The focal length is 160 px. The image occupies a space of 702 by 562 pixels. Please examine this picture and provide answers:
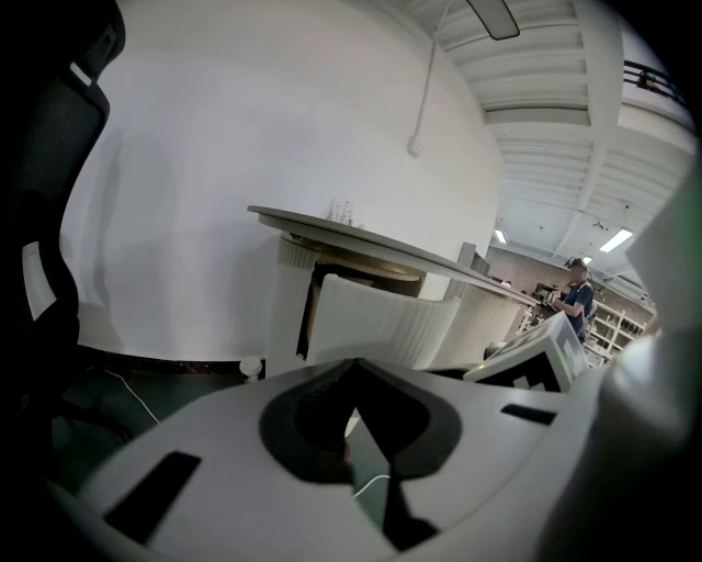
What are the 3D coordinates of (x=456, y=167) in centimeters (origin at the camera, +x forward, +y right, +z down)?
(95.0, 77.0, -83.7)

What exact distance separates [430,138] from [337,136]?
2.078 feet

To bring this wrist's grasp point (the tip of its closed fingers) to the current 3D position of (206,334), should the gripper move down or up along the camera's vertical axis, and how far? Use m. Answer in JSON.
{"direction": "down", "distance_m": 0.160}

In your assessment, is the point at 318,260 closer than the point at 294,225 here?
No

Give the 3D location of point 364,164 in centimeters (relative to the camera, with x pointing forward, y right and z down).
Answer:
(62.4, 5.6, -50.6)

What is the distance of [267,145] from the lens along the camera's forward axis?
0.426 m

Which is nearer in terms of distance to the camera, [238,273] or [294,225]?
[294,225]

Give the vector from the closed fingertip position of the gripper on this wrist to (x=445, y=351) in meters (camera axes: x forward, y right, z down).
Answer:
(0.590, 0.445, 0.287)

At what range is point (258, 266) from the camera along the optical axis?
0.558 meters

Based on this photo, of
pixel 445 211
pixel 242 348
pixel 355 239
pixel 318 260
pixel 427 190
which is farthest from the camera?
pixel 445 211

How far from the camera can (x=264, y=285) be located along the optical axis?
59.4cm

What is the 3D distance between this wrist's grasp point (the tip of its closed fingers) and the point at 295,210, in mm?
589

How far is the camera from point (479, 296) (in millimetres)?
589

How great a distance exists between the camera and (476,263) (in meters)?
1.387

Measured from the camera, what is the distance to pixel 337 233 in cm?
17.6

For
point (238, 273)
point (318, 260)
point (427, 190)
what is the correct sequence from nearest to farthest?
1. point (318, 260)
2. point (238, 273)
3. point (427, 190)

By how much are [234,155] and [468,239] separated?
1.785m

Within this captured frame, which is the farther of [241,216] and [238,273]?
[238,273]

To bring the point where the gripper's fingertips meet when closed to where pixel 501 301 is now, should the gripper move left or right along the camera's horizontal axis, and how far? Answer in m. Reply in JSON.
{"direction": "right", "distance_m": 0.593}

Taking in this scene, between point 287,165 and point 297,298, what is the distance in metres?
0.489

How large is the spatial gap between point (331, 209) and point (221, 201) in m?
0.399

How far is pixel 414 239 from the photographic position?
938 millimetres

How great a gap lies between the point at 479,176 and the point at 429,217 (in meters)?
0.955

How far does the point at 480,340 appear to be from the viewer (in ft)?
1.927

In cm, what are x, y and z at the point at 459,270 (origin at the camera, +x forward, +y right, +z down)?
(23.5, 17.0, -1.7)

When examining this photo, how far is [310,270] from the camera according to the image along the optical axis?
0.927ft

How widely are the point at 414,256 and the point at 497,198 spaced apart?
2.463m
